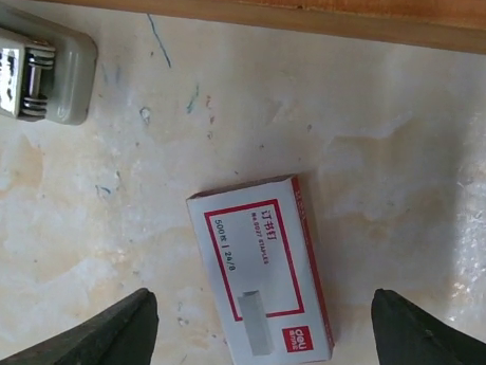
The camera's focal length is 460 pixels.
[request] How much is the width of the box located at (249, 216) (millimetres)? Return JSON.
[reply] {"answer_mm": 40}
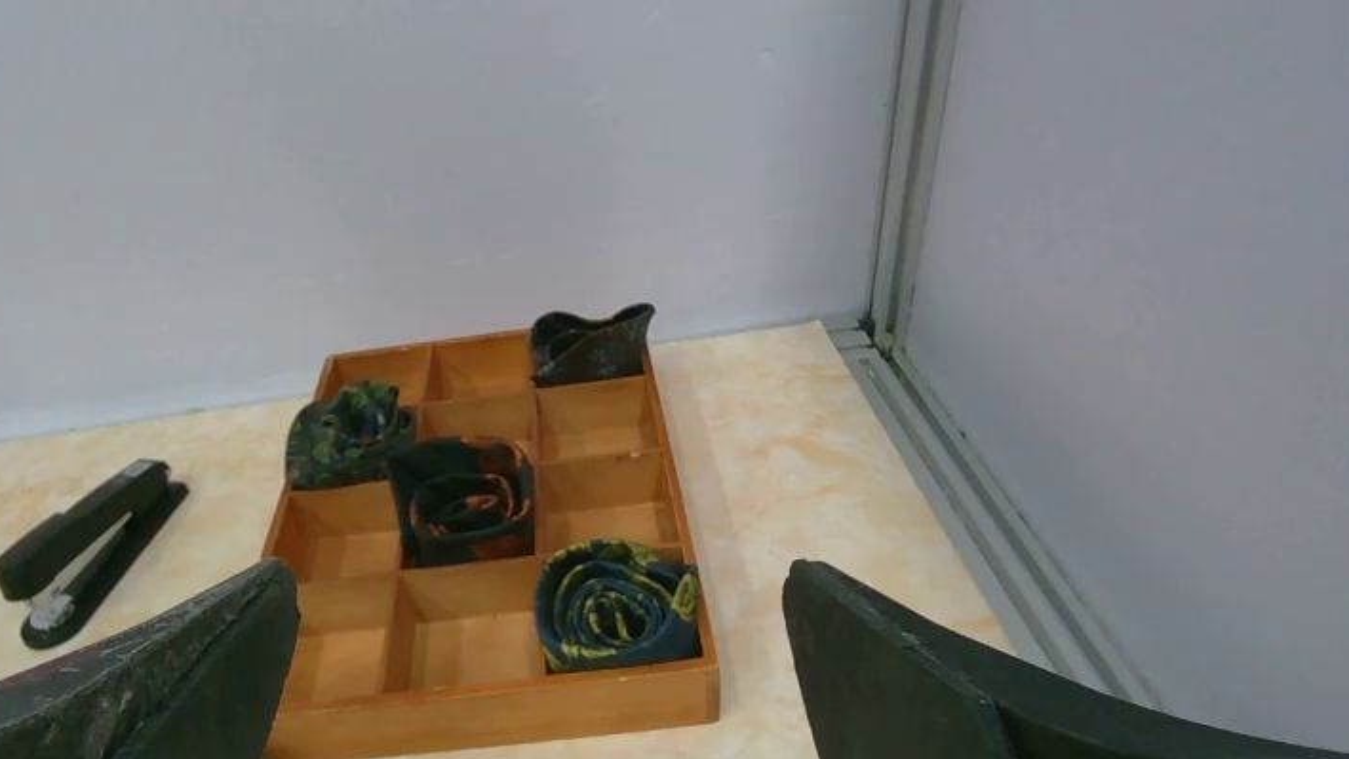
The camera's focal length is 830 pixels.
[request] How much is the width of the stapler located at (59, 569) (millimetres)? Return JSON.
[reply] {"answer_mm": 60}
